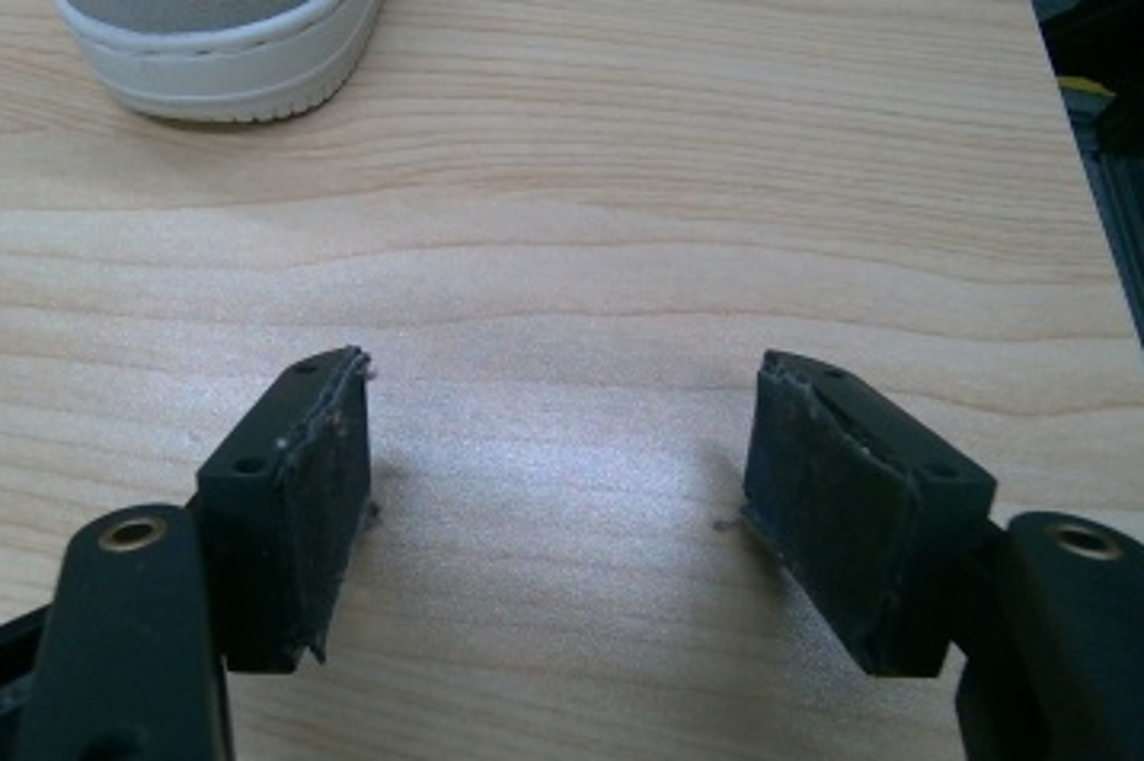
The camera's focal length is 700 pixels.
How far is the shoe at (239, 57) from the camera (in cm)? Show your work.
True span ≈ 5.0 cm
Opposite edges: (87, 57), (356, 57)
Span in the image = 356 - 87 = 269 px
Distance from the camera = focal length * true span / span in the image = 700 * 5.0 / 269 = 13.0 cm
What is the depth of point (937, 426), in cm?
11.4
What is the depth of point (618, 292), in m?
0.126
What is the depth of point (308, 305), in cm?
12.4
